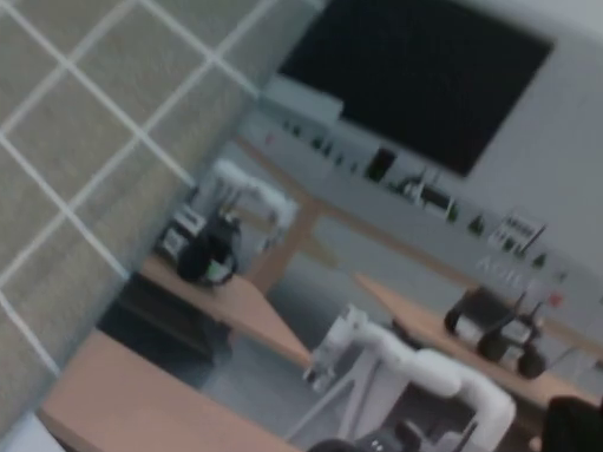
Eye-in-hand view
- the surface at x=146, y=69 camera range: 272 mm.
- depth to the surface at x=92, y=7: 290 mm.
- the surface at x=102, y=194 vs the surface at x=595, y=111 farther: The surface at x=102, y=194.
